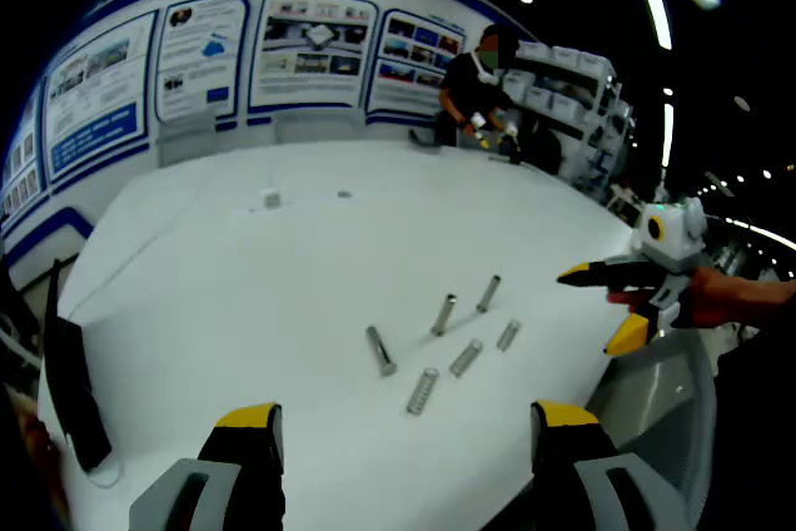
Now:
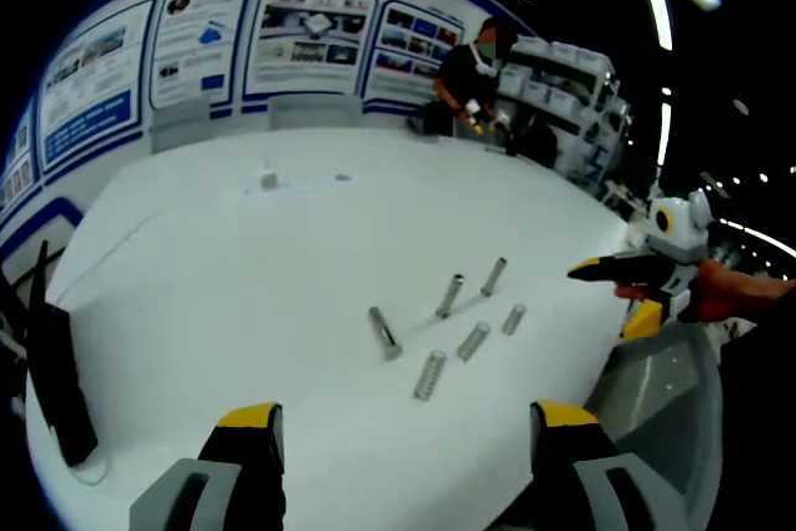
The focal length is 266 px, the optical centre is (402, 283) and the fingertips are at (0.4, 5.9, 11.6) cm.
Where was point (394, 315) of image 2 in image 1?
[390, 333]
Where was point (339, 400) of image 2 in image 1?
[337, 414]
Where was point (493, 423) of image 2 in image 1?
[488, 435]
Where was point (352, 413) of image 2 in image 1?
[349, 427]
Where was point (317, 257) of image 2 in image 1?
[318, 276]
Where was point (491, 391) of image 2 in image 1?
[483, 405]
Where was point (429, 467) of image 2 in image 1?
[421, 477]
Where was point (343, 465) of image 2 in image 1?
[340, 475]
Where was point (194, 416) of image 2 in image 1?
[201, 424]
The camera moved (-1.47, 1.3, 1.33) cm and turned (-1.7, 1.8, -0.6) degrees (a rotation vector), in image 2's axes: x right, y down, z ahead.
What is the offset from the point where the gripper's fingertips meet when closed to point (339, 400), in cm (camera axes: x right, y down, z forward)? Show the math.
In image 1: (337, 414)
Lens distortion: too large to triangulate
Estimated depth ≈ 20.6 cm
Right of the camera ≈ -5.3 cm
Down from the camera ≈ 9.9 cm
Offset = (right, down, depth) - fingertips = (-5.3, 9.9, 20.6) - (0.4, 5.9, 11.6) = (-5.7, 4.0, 9.0) cm
Would the fingertips close on that exact spot? no
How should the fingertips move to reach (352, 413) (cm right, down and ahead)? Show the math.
In image 1: (349, 427)
Lens distortion: too large to triangulate
Estimated depth ≈ 20.0 cm
Right of the camera ≈ -4.2 cm
Down from the camera ≈ 10.9 cm
Offset = (right, down, depth) - fingertips = (-4.2, 10.9, 20.0) - (0.4, 5.9, 11.6) = (-4.6, 5.0, 8.4) cm
Would the fingertips close on that exact spot? no
